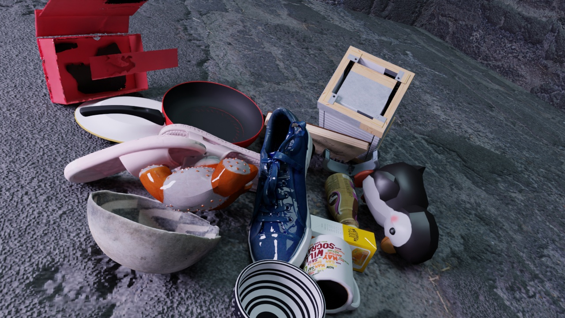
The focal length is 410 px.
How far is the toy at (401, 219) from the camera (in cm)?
75.8
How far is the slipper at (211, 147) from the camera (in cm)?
74.1
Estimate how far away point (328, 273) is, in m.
0.579
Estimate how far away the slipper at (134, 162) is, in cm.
64.6
